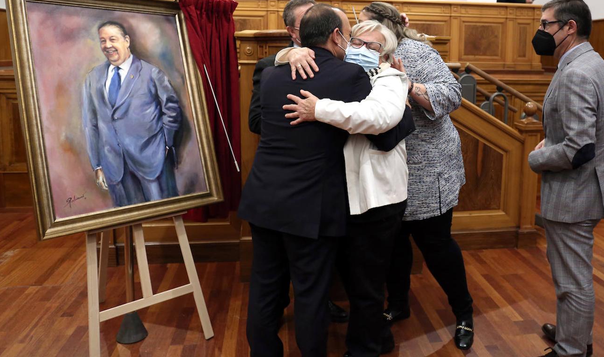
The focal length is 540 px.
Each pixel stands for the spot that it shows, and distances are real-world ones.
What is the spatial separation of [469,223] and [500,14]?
4.35 m

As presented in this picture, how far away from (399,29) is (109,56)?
116 centimetres

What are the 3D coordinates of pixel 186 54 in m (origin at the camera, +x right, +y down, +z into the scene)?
(-0.51, -0.55, 2.38)

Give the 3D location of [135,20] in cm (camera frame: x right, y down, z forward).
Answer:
(-68, -65, 222)

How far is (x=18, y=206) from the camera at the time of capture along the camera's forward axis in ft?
15.1

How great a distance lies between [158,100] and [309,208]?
3.00 ft

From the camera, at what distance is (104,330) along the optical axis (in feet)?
8.30

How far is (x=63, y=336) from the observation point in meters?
2.45

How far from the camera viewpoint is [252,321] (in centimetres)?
192

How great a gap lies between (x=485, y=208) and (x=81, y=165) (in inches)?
102

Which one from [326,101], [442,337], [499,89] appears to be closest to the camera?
[326,101]

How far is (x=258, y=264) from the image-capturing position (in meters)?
1.93

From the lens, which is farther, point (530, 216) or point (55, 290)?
point (530, 216)

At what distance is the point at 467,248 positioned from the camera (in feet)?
11.8

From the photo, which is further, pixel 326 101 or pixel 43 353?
pixel 43 353

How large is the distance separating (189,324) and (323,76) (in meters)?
1.46

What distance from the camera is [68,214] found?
2.00 metres

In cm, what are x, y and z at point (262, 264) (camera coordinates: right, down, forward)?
(-14, 30, 191)

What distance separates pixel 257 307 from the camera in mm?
1913

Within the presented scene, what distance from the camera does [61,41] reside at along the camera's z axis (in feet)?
6.64

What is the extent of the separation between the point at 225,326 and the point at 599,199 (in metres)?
1.68

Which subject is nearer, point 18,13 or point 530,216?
point 18,13

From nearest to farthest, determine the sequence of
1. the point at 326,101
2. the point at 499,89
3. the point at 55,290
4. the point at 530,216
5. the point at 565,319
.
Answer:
the point at 326,101 → the point at 565,319 → the point at 55,290 → the point at 530,216 → the point at 499,89
